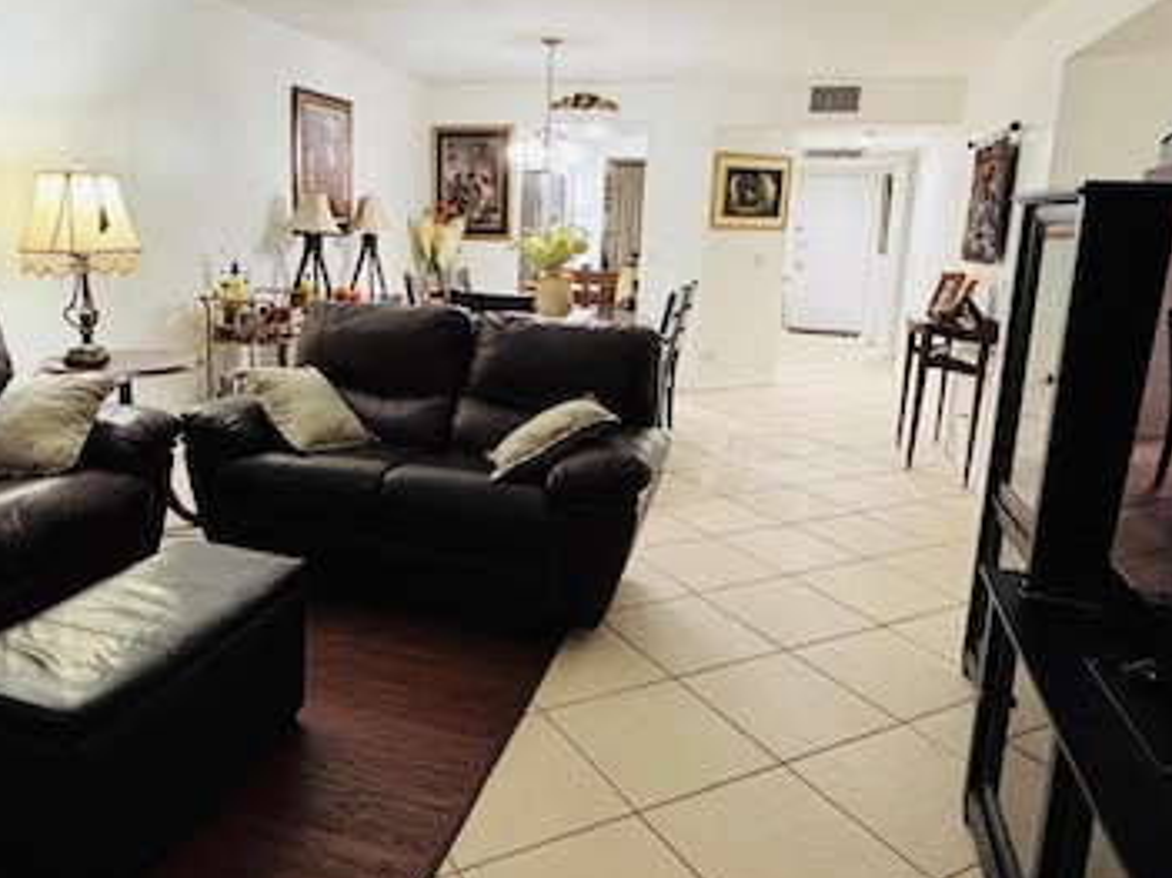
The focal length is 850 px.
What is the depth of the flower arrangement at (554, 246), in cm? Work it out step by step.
Edges: (522, 262), (588, 235)
Real size ≈ 38.6 cm
Apparent size = √((588 - 522)² + (262 - 235)²) = 71 px
Distance from the camera = focal length × real size / apparent size = 850 × 38.6 / 71 = 462.1 cm
